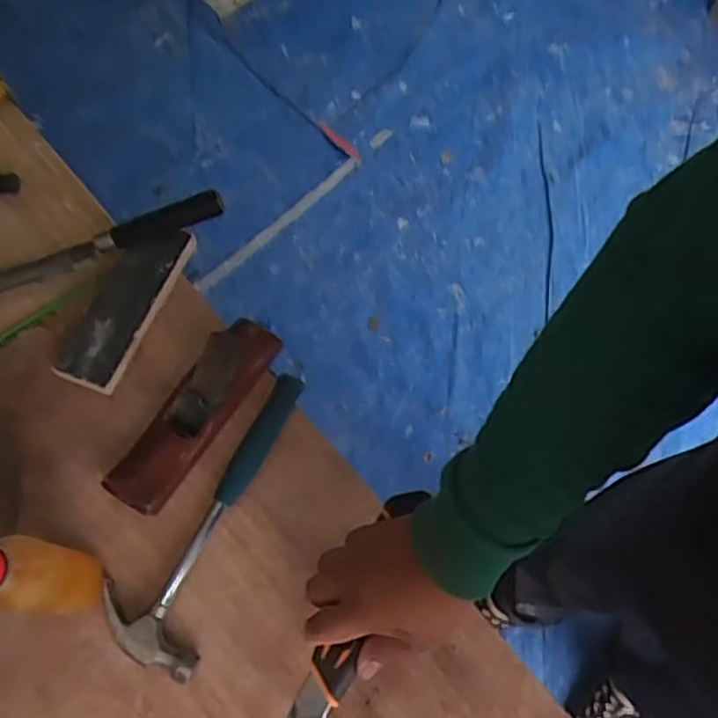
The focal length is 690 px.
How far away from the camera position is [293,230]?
141.4 cm

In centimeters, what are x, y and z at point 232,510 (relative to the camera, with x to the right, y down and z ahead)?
(-11.0, 13.3, 60.0)

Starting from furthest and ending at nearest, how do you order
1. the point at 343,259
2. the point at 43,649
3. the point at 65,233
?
the point at 343,259 > the point at 65,233 > the point at 43,649

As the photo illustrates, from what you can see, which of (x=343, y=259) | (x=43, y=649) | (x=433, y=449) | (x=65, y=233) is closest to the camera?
(x=43, y=649)

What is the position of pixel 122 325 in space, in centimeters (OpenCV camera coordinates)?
(-21.9, -3.1, 63.4)

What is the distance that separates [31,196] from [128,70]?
37.78 inches

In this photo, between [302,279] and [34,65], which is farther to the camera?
[34,65]

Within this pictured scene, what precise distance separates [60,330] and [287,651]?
1.196 feet

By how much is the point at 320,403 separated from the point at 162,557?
2.325ft

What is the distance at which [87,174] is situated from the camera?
5.073 ft

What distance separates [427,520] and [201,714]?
10.32 inches

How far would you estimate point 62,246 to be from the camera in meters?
0.703

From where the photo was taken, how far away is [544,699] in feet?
1.785

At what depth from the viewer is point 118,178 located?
60.23 inches

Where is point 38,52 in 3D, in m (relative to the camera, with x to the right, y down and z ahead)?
(-0.712, -0.681, 1.521)

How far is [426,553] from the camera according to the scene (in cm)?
43.9

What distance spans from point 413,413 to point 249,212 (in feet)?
1.881

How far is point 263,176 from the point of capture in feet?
4.855

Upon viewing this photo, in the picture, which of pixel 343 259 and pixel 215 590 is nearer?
pixel 215 590

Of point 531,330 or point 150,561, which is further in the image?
point 531,330

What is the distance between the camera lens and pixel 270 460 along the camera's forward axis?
610mm

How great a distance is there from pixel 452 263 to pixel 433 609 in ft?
3.250

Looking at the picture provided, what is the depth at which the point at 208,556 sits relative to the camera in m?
0.585
